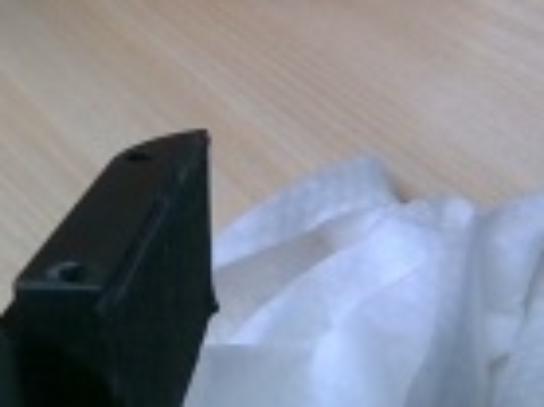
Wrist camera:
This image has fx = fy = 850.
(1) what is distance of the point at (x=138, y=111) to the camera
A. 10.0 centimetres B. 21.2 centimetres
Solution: B
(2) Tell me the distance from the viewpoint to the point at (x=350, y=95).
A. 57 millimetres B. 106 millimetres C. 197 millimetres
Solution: C
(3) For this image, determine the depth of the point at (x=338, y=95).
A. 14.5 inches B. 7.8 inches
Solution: B
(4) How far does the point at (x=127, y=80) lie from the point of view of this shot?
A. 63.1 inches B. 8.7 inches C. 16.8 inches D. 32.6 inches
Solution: B
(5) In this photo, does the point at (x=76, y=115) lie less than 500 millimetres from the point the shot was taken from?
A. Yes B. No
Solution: A
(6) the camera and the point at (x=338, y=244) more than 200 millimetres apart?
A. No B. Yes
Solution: A
